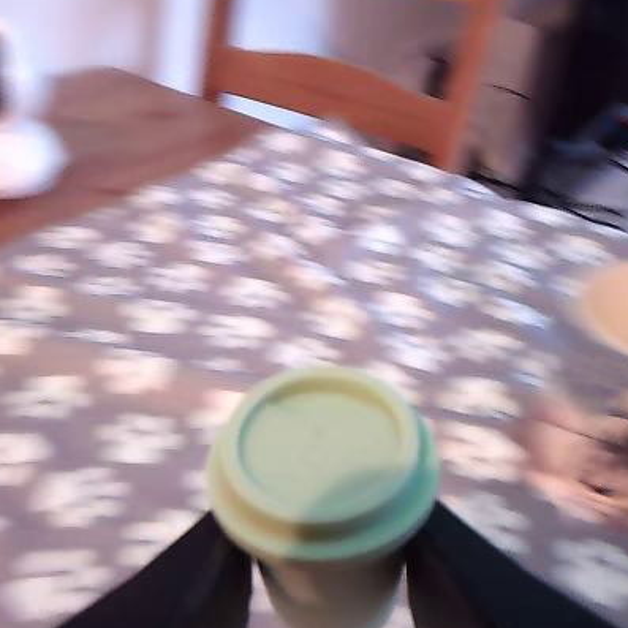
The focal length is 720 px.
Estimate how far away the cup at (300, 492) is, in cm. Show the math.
True size ≈ 3.1 cm
Opposite edges: (209, 456), (410, 536)
Size in pixels = √((410 - 209)² + (536 - 456)²) = 216 px
Depth = focal length · true size / size in pixels = 720 · 3.1 / 216 = 10.3 cm
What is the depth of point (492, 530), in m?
0.29
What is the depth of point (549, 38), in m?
1.26
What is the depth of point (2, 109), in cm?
47.8
